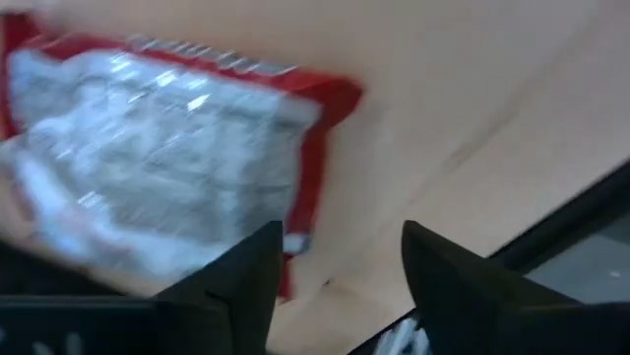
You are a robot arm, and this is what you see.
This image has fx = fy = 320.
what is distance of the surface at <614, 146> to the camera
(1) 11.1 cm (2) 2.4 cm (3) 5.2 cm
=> 1
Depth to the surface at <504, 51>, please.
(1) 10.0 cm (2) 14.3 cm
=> 1
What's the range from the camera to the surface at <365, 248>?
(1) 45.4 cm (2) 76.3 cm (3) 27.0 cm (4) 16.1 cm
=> 4
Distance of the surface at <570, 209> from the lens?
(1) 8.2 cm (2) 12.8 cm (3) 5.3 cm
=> 2
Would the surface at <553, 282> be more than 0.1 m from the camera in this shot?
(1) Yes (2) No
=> 1
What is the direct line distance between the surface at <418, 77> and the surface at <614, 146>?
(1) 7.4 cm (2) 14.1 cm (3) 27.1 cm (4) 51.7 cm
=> 1
